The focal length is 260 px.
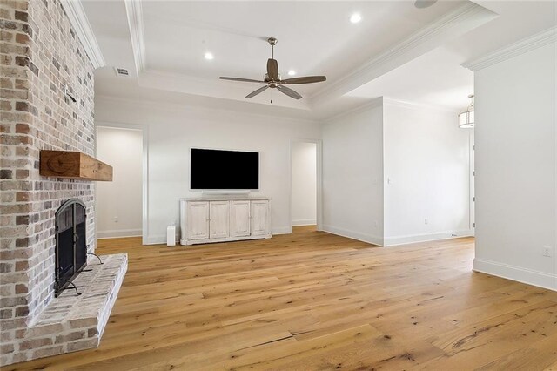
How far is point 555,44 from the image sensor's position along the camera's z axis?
2762 millimetres

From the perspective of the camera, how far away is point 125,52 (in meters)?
3.29

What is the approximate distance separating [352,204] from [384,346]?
4.03 meters

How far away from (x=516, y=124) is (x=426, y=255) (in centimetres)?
218

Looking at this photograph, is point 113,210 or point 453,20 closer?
point 453,20

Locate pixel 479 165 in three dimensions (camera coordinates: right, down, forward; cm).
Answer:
(267, -27, 347)

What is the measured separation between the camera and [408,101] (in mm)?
5070

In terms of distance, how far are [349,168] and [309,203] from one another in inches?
94.9

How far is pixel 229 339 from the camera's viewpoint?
1855 mm

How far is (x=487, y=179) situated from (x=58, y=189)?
15.5 ft

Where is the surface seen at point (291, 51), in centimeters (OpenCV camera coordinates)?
(18, -194, 379)

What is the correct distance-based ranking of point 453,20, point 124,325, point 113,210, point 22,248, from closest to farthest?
point 22,248
point 124,325
point 453,20
point 113,210

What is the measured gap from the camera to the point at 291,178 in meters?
6.36

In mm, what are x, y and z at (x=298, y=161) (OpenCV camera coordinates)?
(615, -720, 7852)

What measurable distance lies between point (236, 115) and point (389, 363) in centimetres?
523

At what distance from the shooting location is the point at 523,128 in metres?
3.04

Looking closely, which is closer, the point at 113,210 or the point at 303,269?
the point at 303,269

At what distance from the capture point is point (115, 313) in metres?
2.23

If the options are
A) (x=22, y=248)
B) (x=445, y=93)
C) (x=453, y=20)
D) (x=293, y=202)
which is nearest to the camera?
(x=22, y=248)

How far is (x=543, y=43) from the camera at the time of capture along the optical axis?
284 centimetres

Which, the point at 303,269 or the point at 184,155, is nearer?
the point at 303,269

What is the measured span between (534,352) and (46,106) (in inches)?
152

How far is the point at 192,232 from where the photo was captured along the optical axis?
4.97m
